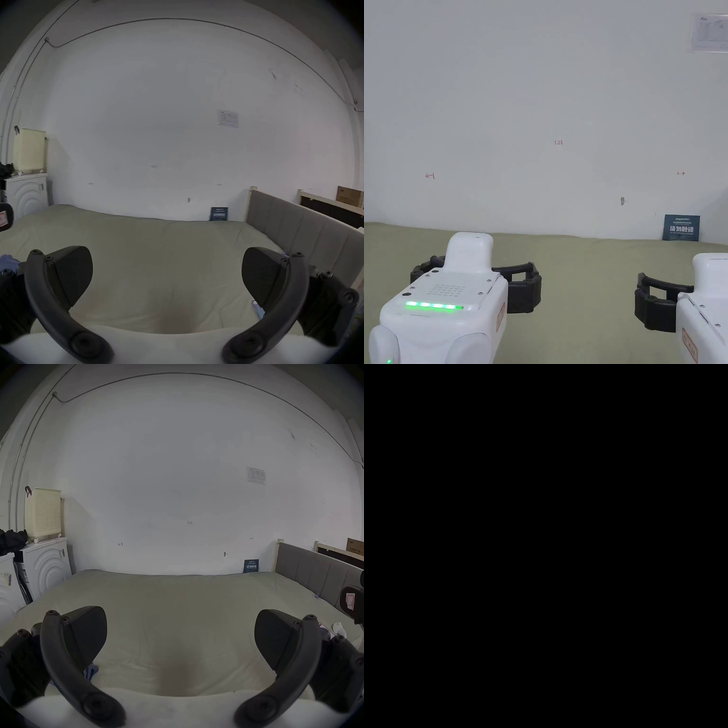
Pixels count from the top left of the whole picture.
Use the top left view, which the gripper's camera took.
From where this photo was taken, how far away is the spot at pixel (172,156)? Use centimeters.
Roughly 117.7 centimeters.
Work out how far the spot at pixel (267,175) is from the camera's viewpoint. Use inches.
Estimated at 53.5 inches.
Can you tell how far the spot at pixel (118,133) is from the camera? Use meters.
It's 1.075 meters away.
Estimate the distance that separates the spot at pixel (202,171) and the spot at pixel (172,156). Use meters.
0.306 meters
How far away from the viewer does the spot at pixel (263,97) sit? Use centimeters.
I'd estimate 126.6 centimeters.
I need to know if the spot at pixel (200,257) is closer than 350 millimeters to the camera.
no
